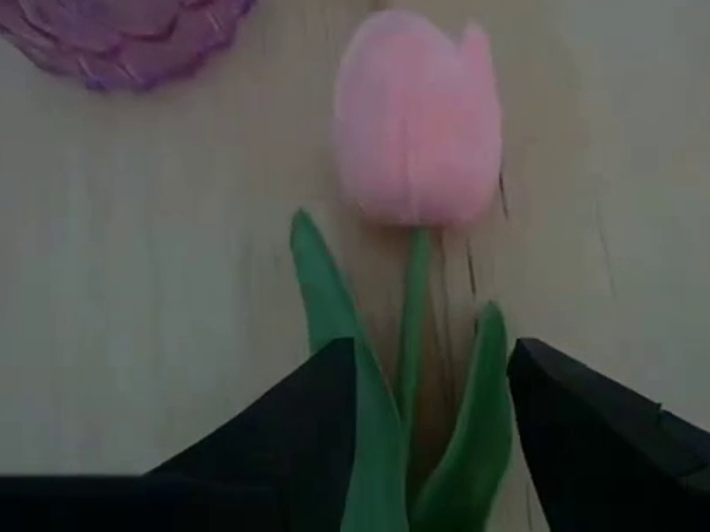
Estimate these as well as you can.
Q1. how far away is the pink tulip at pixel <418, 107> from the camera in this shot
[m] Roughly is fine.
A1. Around 0.11 metres.

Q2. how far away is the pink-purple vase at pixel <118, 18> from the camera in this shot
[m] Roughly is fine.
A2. Around 0.12 metres.

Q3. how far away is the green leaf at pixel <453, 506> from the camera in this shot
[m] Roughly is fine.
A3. Around 0.12 metres.

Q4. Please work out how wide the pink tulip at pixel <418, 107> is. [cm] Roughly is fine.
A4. Around 4 centimetres.

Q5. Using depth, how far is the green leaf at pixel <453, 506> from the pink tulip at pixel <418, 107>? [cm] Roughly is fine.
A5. Around 8 centimetres.

